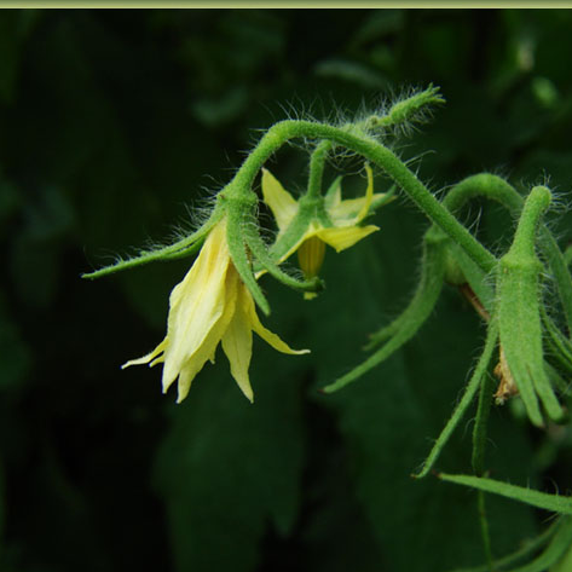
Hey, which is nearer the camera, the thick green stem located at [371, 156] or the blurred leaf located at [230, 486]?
the thick green stem
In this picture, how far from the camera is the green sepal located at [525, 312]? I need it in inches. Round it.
around 5in
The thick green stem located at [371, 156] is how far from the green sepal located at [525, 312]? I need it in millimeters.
around 19mm
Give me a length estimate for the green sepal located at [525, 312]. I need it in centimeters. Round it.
around 2cm
